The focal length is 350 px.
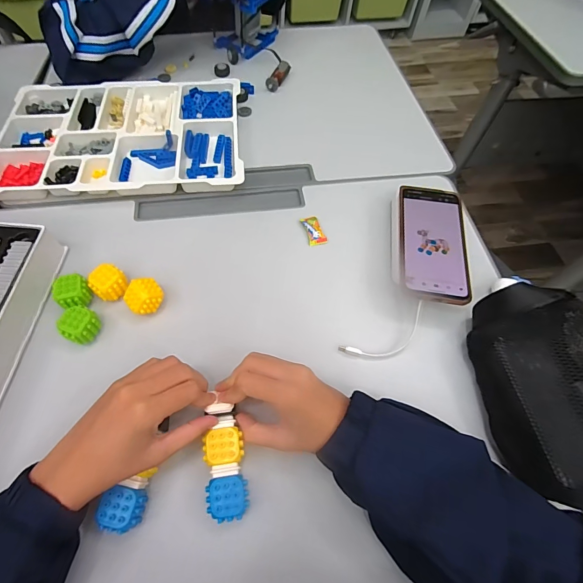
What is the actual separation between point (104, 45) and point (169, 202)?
0.32 meters

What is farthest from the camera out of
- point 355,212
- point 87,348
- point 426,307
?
point 355,212

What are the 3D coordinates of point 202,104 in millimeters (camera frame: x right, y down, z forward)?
(-158, -327, 598)

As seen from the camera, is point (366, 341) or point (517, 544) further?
point (366, 341)

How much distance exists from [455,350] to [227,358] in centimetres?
25.7

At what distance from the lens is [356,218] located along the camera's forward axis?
495mm

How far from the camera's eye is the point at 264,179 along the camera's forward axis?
0.54 metres

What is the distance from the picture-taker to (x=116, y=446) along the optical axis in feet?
0.83

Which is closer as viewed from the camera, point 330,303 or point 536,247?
point 330,303

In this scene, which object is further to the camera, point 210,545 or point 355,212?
point 355,212

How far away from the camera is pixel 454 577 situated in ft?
0.87

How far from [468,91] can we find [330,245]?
5.881ft

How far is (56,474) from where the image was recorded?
251 mm

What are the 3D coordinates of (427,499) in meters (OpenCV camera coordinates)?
(0.101, 0.158, 0.282)

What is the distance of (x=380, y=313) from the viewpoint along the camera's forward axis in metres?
0.43

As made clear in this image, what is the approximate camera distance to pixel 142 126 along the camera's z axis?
1.840ft

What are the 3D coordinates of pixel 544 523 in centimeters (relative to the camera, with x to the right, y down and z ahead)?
(19.2, 17.7, 29.4)

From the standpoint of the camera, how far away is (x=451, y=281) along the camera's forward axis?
0.42 m

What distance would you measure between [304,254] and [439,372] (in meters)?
0.21

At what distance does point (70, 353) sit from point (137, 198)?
0.791 feet

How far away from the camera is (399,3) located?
6.201ft

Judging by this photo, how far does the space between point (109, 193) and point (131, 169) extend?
6.1cm

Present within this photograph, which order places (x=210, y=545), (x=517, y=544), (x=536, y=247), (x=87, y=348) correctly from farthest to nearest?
(x=536, y=247)
(x=87, y=348)
(x=210, y=545)
(x=517, y=544)
